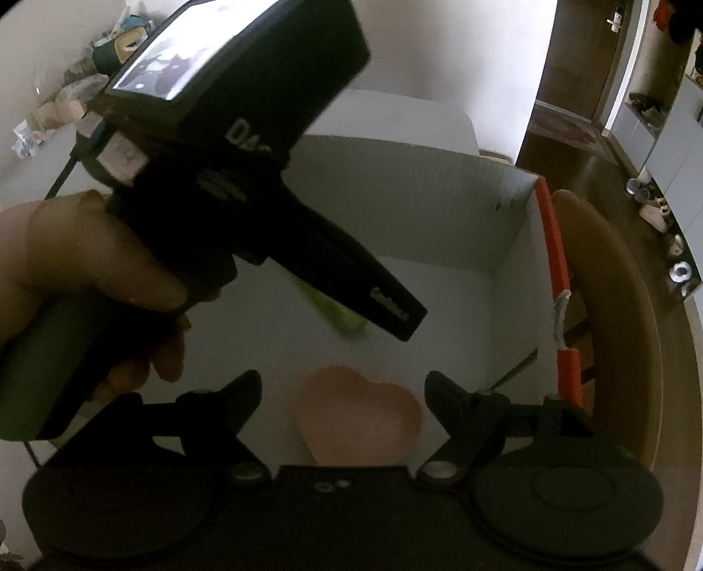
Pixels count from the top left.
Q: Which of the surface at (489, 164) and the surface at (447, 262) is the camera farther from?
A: the surface at (447, 262)
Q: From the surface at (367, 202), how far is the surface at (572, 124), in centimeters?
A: 245cm
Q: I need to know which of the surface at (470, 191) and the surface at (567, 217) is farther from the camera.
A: the surface at (567, 217)
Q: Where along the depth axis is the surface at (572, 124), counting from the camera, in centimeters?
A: 166cm
